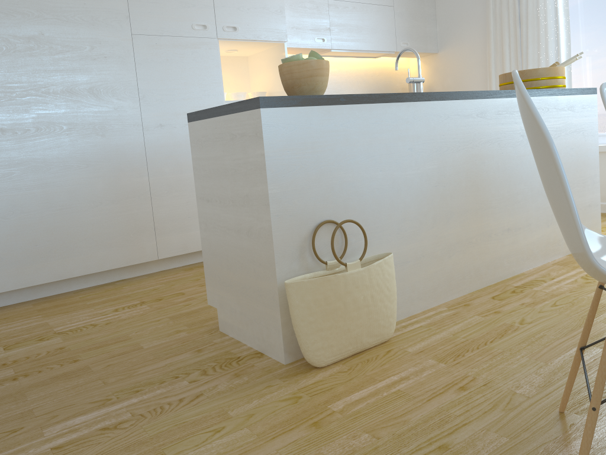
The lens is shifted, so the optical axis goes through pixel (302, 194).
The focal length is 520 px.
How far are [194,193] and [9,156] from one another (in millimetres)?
1138

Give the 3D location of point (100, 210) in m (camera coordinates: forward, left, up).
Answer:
(3.22, 1.25, -0.10)

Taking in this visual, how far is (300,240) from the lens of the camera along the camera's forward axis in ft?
6.23

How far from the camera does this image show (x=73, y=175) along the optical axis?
313 cm

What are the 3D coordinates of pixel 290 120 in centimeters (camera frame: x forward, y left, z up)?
(186, 4, 26)

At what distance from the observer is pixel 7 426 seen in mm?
1606

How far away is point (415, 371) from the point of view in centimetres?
173

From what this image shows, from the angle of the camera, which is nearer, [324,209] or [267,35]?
[324,209]

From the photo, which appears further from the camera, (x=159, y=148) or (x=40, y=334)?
(x=159, y=148)

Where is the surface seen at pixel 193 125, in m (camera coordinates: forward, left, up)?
(2.22, 0.46, 0.29)

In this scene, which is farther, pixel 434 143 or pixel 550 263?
pixel 550 263

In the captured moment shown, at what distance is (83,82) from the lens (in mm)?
3142

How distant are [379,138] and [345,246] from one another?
0.46m

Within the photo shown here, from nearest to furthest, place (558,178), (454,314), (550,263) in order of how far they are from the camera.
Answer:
(558,178)
(454,314)
(550,263)

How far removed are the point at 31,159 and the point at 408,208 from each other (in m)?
2.15

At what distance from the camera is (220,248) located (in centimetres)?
217

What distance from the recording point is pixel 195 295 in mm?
2878

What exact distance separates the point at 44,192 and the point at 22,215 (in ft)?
0.57

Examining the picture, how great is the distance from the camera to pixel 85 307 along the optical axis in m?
2.83

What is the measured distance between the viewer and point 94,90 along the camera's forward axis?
3182 mm

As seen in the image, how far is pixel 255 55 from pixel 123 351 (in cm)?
286

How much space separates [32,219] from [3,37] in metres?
1.02

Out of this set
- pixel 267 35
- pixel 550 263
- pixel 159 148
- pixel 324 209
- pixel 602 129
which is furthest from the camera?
pixel 602 129
